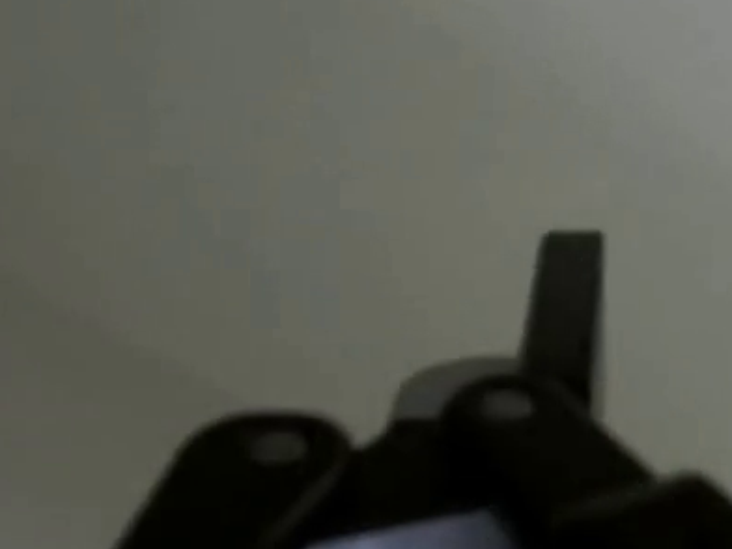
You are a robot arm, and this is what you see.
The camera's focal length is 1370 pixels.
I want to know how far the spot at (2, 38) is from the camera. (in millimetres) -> 325 millimeters
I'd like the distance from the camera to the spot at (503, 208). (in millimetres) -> 303 millimeters
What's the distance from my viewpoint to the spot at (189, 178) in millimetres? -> 322 millimeters
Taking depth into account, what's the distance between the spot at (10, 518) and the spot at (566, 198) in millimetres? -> 130 millimeters
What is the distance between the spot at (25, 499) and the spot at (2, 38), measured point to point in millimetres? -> 101 millimeters
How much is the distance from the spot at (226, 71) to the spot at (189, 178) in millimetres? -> 27 millimeters
